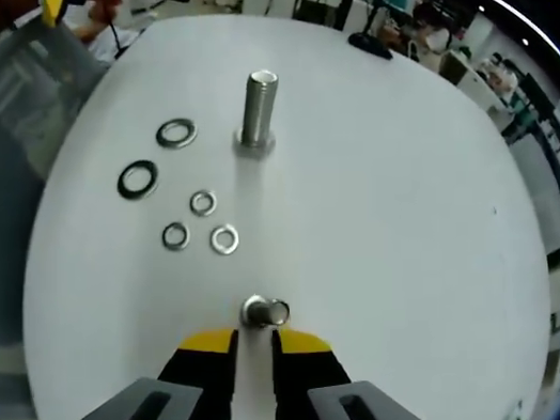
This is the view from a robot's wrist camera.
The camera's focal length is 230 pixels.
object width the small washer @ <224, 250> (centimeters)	2
